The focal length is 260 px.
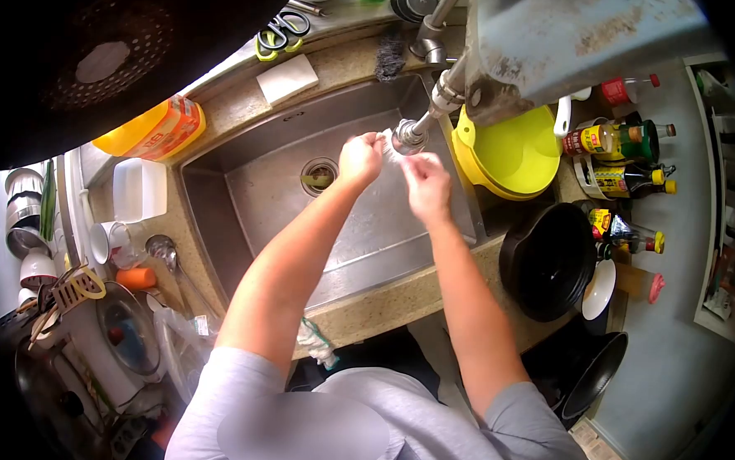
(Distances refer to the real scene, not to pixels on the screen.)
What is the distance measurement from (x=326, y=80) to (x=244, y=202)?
0.407 meters

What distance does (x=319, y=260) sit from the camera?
0.348m

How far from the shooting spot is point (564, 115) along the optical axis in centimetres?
33.0

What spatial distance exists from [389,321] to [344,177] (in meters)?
0.295

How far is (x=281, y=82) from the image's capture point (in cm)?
39.1

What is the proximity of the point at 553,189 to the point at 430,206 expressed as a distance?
398 millimetres

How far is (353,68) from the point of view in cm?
42.2

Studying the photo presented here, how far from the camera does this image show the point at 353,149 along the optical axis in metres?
0.438

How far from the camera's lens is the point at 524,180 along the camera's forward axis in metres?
0.475

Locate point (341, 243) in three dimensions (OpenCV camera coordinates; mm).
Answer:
(-73, 38, 709)

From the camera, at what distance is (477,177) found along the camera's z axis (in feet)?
1.467

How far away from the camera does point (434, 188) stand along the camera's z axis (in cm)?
37.4

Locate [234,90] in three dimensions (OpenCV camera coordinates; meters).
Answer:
(-0.269, -0.279, 0.405)

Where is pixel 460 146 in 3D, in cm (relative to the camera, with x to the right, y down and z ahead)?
(17.3, -15.7, 43.7)

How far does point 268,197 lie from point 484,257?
0.561 meters

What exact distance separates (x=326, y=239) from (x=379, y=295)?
0.622 feet

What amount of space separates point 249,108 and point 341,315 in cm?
44.4

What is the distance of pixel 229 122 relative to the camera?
16.41 inches
